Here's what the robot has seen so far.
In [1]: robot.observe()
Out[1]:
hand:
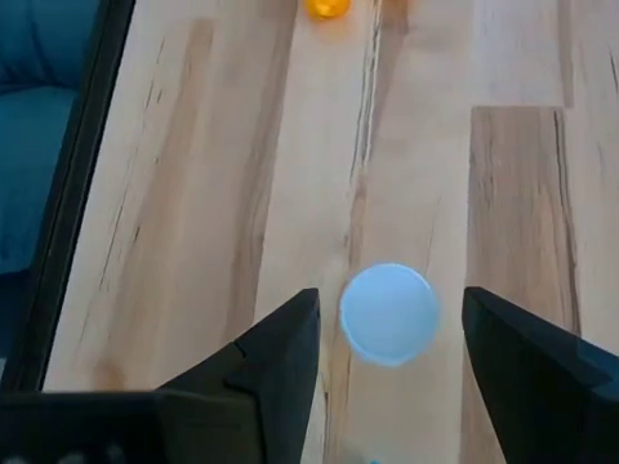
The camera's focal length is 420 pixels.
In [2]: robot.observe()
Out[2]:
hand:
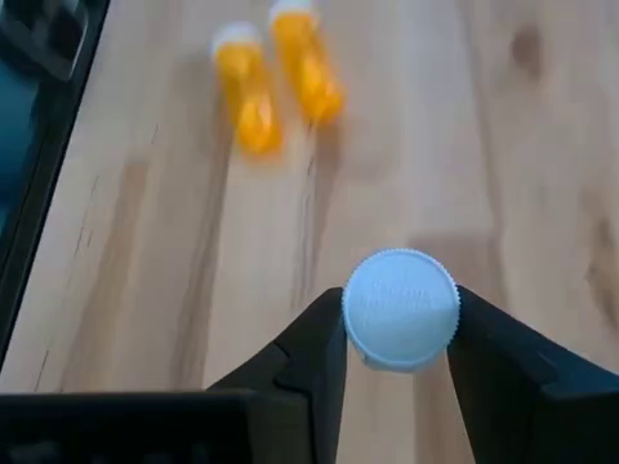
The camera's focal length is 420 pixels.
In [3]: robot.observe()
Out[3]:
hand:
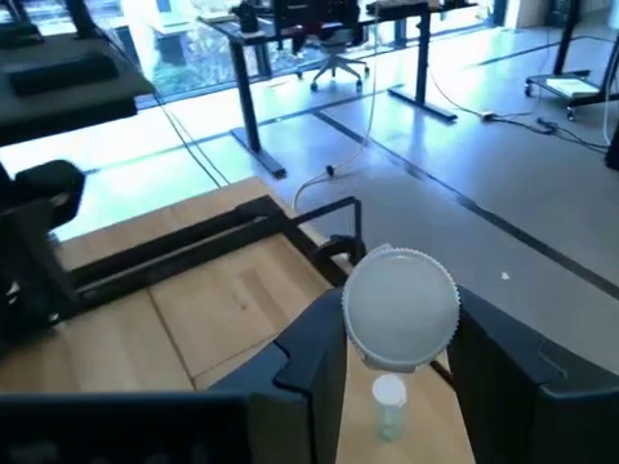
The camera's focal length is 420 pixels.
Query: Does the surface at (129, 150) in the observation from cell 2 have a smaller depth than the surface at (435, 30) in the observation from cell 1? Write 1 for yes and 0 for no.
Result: 0
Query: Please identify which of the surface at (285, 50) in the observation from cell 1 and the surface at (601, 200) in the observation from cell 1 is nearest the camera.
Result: the surface at (601, 200) in the observation from cell 1
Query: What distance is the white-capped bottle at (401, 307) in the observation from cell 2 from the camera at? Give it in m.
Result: 0.086 meters
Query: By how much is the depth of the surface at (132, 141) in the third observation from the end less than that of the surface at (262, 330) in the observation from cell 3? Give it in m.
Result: 0.301 meters
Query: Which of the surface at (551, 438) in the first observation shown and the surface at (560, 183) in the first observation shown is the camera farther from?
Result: the surface at (560, 183) in the first observation shown
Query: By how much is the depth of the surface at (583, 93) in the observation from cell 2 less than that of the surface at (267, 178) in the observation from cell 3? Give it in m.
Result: 2.341 meters
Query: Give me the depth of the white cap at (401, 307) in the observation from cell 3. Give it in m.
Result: 0.090 meters
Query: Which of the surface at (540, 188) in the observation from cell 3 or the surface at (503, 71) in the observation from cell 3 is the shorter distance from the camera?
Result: the surface at (540, 188) in the observation from cell 3
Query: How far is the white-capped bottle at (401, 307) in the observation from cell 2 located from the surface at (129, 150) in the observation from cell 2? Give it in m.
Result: 0.196 meters
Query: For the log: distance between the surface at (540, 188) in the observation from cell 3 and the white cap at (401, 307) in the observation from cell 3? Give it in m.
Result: 2.508 meters
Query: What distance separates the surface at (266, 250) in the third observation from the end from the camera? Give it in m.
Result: 0.187 meters
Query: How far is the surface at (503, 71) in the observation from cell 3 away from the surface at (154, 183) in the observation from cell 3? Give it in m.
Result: 3.183 meters
